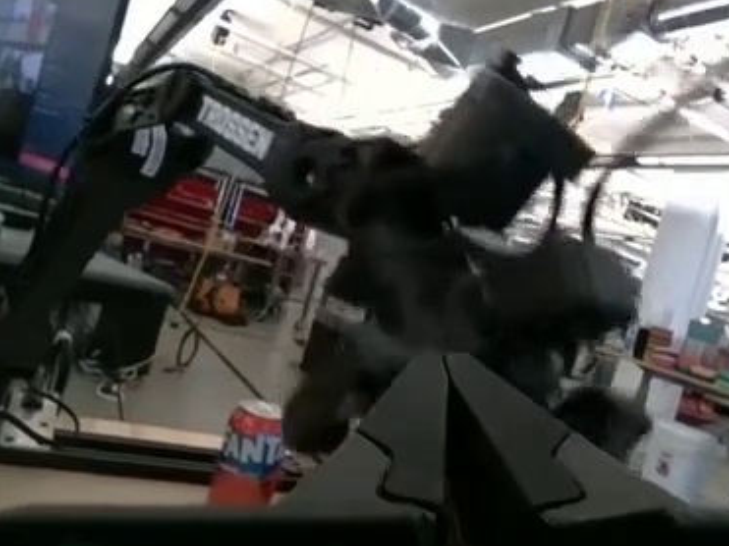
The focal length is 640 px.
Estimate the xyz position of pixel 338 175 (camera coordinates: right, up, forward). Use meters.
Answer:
(-0.013, 0.052, 0.345)

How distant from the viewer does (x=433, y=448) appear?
7.2cm

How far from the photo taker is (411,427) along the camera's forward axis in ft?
0.249

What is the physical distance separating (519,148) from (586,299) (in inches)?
3.14

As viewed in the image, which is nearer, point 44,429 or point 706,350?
point 44,429

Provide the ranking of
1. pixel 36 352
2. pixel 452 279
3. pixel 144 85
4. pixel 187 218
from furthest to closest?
pixel 187 218, pixel 36 352, pixel 144 85, pixel 452 279

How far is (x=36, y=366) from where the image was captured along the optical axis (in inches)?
26.24

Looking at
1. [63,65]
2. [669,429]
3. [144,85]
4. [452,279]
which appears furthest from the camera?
[669,429]

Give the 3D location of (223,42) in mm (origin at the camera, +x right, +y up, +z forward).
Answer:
(-1076, 1764, 4897)

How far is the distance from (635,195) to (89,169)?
488.4cm

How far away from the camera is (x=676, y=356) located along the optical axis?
440.3cm

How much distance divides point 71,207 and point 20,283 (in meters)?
0.105

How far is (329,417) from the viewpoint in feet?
0.736

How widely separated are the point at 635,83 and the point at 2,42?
4000 mm

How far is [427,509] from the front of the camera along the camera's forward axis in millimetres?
58

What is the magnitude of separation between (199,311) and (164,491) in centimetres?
487.2

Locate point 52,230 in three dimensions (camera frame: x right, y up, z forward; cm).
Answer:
(-28.7, 3.9, 59.4)

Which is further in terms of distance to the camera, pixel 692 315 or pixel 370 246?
pixel 692 315

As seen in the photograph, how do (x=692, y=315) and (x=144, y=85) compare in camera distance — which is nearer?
(x=144, y=85)

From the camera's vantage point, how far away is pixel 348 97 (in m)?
4.998

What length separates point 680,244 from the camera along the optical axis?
14.682 ft

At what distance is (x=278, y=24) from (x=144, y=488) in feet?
15.578

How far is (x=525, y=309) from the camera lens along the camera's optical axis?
0.270 meters
